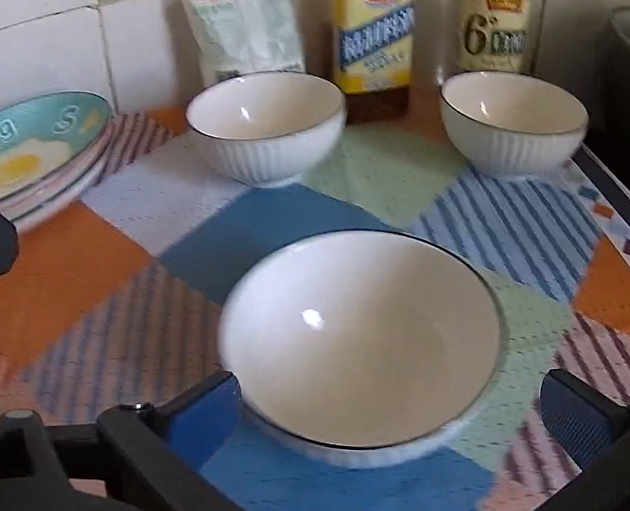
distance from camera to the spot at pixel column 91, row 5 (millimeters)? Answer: 440 mm.
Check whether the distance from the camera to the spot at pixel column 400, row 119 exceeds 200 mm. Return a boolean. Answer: true
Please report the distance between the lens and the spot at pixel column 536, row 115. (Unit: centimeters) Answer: Close to 39.8 cm.
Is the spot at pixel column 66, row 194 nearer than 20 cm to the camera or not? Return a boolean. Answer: false
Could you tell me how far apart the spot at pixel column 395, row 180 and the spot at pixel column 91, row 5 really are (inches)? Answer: It comes to 13.5 in.
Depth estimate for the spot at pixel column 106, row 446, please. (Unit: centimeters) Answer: Around 8.0 cm.
